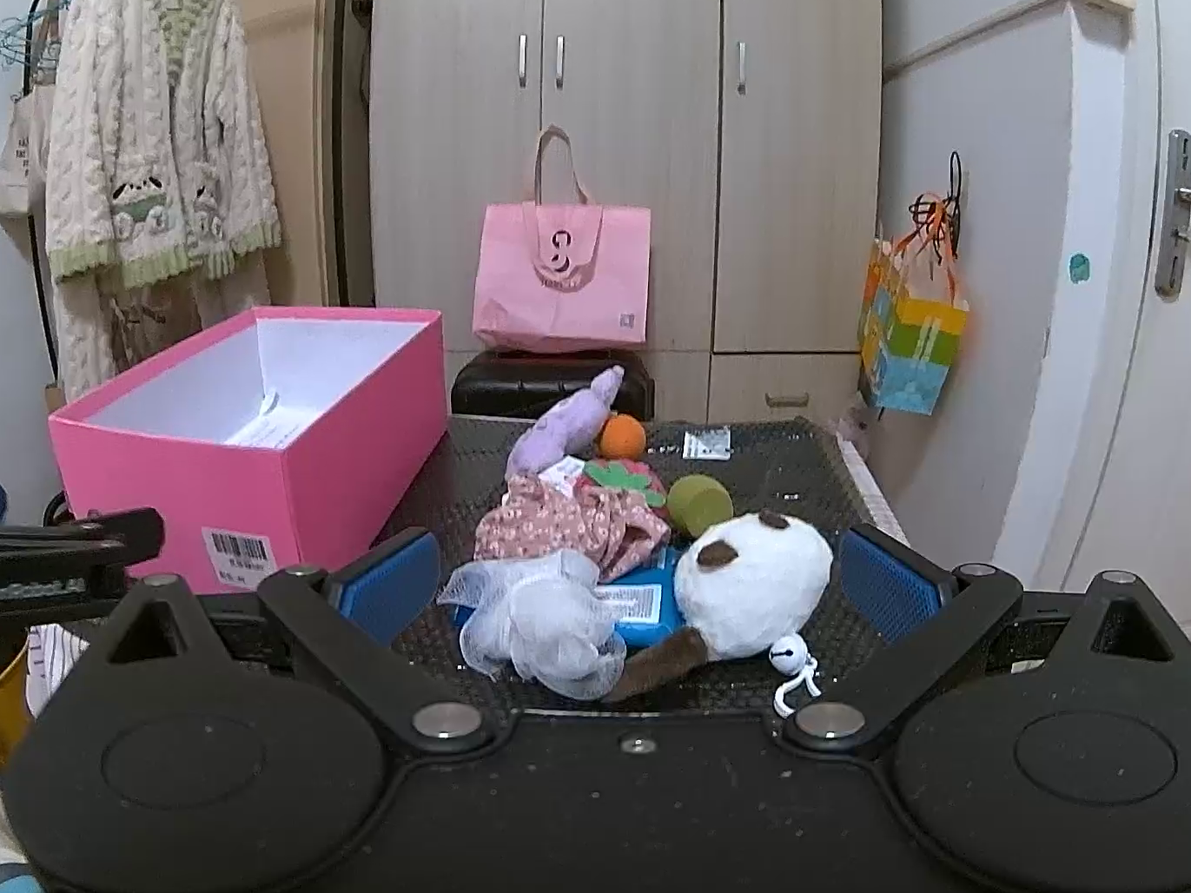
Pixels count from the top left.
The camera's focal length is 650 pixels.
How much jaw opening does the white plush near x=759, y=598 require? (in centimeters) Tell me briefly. It measures about 8.1 cm.
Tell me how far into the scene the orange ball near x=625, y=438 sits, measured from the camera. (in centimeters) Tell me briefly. 51.5 cm from the camera.
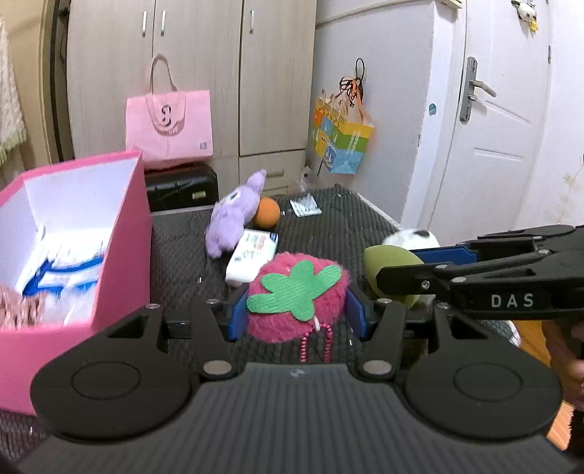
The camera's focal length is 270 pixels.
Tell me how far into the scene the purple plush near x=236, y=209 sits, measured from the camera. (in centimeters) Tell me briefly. 31.7 cm from the camera.
